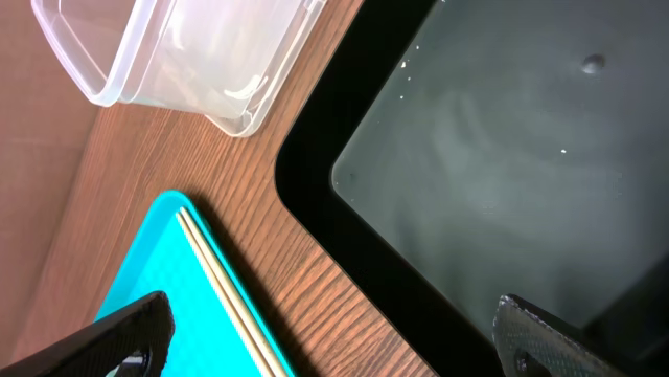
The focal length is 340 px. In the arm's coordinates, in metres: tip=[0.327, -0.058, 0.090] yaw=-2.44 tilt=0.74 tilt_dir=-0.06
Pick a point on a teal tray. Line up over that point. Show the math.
Teal tray: at (161, 267)
Where the gripper would land: (437, 262)
Offset right in the picture ≈ -0.268 m
Offset up in the picture ≈ -0.031 m
Picture right, in the arm's axes = (cos(yaw), sin(yaw)) = (cos(-2.44), sin(-2.44)) = (-0.764, -0.645)
Picture up, in the arm's axes = (-sin(yaw), cos(yaw)) = (0.645, -0.764)
Move = offset right × picture right + offset up × picture up = -0.268 × (-0.764, -0.645) + (-0.031) × (0.645, -0.764) = (0.185, 0.197) m
Target = tip + move = (0.327, -0.058) + (0.185, 0.197) = (0.512, 0.139) m
Length of the move = √(0.185² + 0.197²) = 0.270 m
Lined up before the move (within 0.02 m)? 0.270 ≥ 0.02, so no
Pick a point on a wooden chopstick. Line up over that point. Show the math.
Wooden chopstick: at (245, 334)
Where the gripper would land: (437, 262)
Offset right in the picture ≈ -0.137 m
Offset up in the picture ≈ -0.063 m
Picture right, in the arm's axes = (cos(yaw), sin(yaw)) = (cos(-2.44), sin(-2.44)) = (-0.764, -0.645)
Picture up, in the arm's axes = (-sin(yaw), cos(yaw)) = (0.645, -0.764)
Move = offset right × picture right + offset up × picture up = -0.137 × (-0.764, -0.645) + (-0.063) × (0.645, -0.764) = (0.064, 0.136) m
Target = tip + move = (0.327, -0.058) + (0.064, 0.136) = (0.391, 0.078) m
Length of the move = √(0.064² + 0.136²) = 0.150 m
Lined up before the move (within 0.02 m)? 0.150 ≥ 0.02, so no
